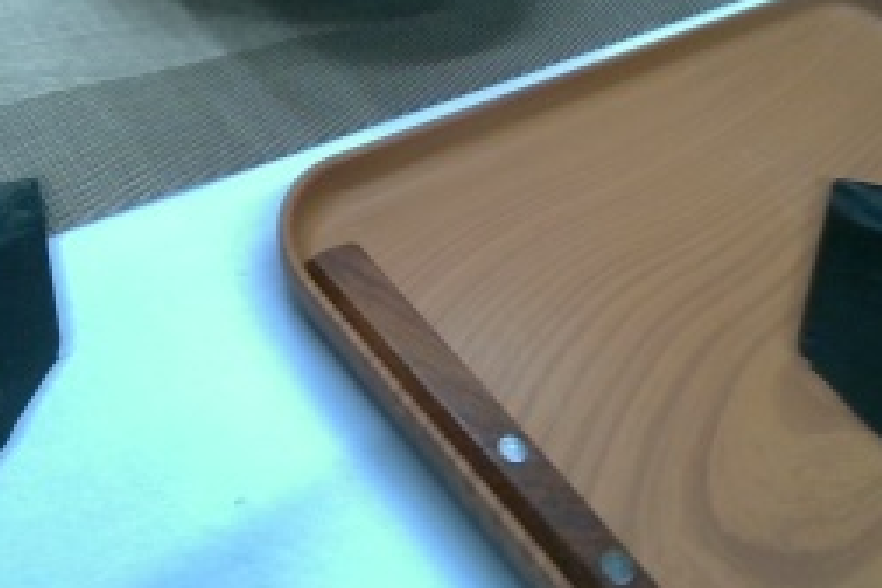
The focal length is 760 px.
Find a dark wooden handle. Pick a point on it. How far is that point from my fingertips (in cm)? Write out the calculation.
Where the fingertips would meet: pixel (414, 206), depth: about 11.2 cm
Dark wooden handle: pixel (509, 463), depth: about 14.9 cm
Ahead = object depth - fingertip depth = 14.9 - 11.2 = 3.7 cm
Right of the fingertips: about 2.2 cm
Down from the fingertips: about 5.1 cm
Straight-line distance = sqrt(ahead^2 + right^2 + down^2) = sqrt(3.7^2 + 2.2^2 + 5.1^2) = 6.7 cm
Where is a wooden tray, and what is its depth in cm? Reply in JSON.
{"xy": [551, 253], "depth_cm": 21.3}
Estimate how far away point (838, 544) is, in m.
0.16
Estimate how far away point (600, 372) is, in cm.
18.5
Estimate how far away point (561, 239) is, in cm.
21.7
